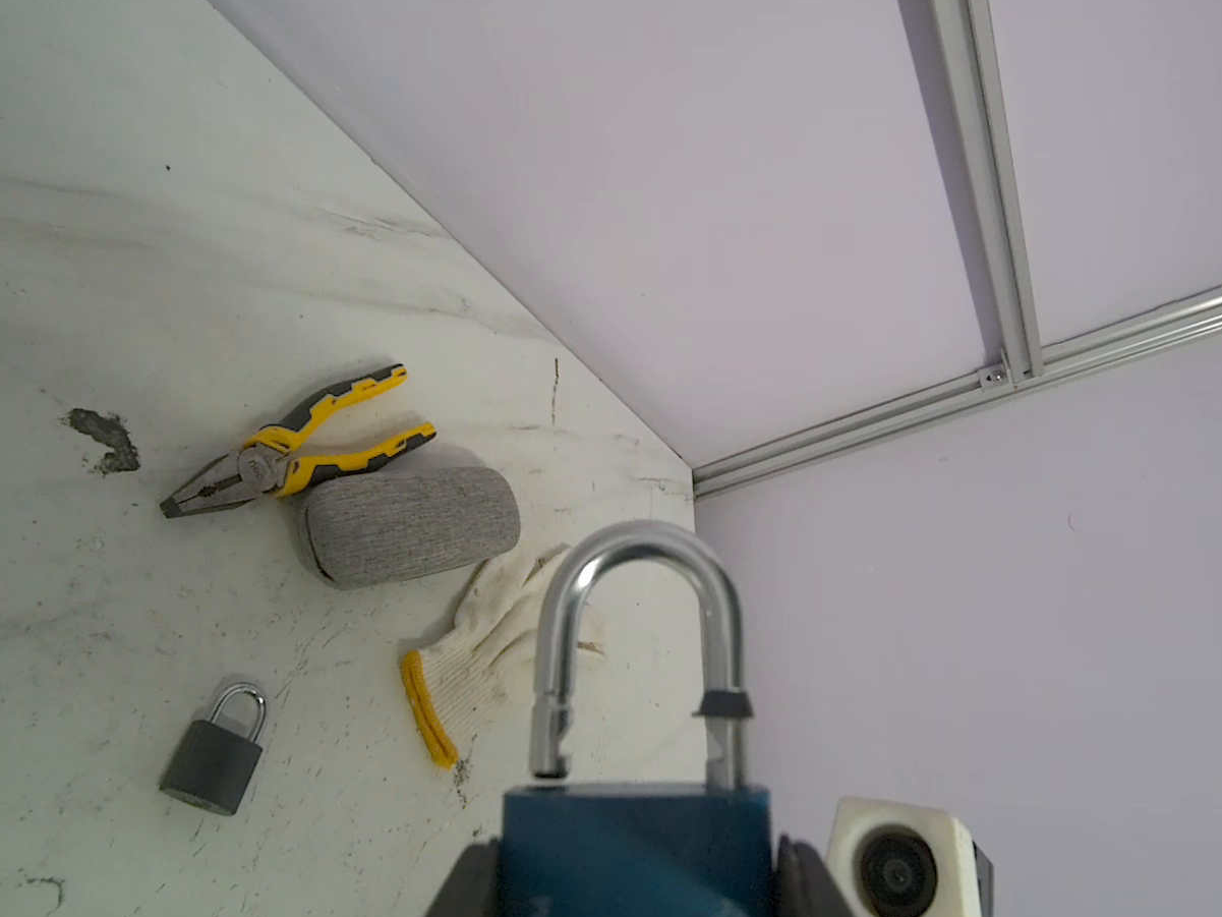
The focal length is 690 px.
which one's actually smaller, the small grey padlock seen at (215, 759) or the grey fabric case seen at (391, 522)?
small grey padlock
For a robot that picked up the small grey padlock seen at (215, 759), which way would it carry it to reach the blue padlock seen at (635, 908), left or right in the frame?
right
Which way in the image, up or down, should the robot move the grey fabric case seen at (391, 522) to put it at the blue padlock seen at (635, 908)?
down
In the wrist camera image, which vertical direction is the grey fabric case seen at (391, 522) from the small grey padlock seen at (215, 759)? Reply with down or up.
up
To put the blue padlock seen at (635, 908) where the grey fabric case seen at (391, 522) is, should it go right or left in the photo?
left
